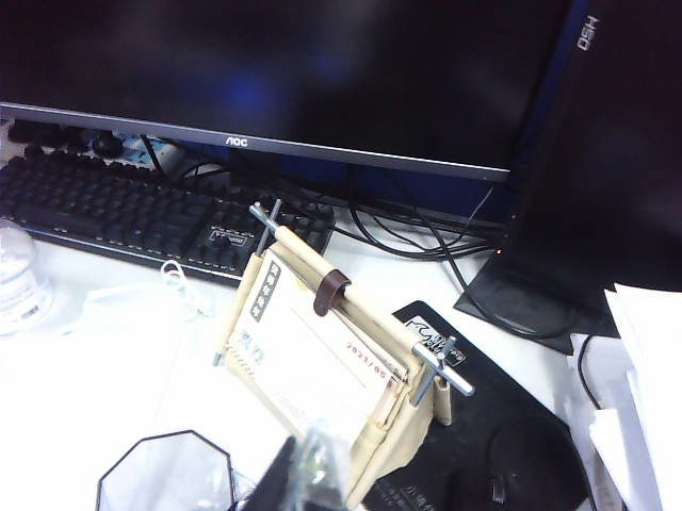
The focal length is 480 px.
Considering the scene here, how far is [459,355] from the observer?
0.527 m

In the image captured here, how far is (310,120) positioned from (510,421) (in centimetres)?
36.8

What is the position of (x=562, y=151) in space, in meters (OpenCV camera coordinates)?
(0.211, -0.101, 0.479)

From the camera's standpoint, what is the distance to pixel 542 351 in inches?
21.43

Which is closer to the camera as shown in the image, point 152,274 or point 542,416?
point 542,416

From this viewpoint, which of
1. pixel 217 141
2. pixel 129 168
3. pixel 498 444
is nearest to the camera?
pixel 498 444

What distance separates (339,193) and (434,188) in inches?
5.52

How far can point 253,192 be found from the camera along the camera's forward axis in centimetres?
62.8

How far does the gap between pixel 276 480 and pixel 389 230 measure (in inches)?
23.89

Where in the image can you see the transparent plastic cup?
(165, 474)

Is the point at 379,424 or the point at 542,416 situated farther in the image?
the point at 542,416

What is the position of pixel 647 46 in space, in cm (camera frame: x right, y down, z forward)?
(24.6, -17.1, 39.8)

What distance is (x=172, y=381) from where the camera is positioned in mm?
458

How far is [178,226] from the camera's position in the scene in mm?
568

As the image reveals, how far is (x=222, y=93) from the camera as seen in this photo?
1.673ft

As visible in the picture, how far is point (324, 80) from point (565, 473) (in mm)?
436

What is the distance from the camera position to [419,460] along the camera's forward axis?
16.84 inches

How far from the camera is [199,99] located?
51.6 cm
